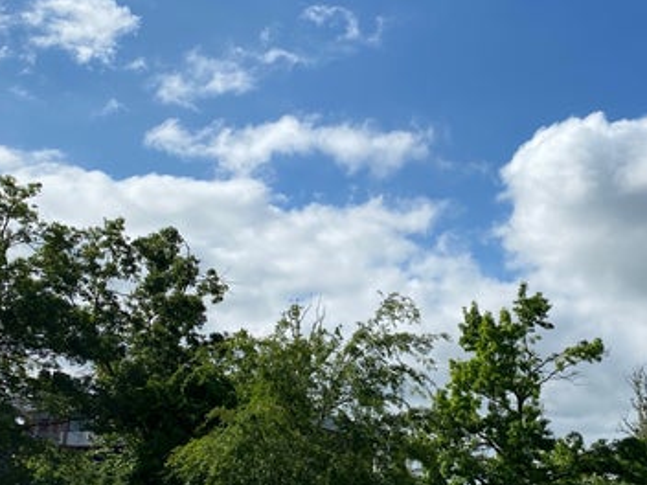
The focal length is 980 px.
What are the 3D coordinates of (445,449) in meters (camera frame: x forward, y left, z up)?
(31.39, -3.94, -6.66)

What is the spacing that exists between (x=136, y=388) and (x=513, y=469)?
51.7 ft

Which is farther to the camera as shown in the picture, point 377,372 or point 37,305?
point 37,305

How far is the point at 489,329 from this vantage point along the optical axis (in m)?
32.8

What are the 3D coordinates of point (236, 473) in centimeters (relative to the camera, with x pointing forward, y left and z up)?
(2559, 225, -599)

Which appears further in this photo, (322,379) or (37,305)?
(37,305)

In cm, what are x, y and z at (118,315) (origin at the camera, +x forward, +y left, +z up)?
(4191, 862, -307)

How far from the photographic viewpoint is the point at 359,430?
26586mm

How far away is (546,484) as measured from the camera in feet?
101

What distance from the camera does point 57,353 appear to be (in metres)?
38.3

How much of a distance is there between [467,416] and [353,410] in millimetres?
6827

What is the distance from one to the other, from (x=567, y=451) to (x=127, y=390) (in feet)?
56.6

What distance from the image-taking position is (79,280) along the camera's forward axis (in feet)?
135

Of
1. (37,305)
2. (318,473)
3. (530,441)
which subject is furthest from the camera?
(37,305)

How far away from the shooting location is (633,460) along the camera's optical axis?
31811 mm

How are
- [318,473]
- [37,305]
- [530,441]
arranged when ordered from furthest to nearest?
[37,305]
[530,441]
[318,473]

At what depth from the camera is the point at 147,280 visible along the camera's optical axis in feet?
140

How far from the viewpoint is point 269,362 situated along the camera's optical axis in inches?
1071

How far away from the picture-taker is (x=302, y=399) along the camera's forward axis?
2660cm

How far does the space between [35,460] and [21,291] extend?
22.9 feet

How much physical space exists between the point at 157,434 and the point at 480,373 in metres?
13.3

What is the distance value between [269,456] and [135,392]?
48.2 ft

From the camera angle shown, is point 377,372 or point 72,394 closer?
point 377,372
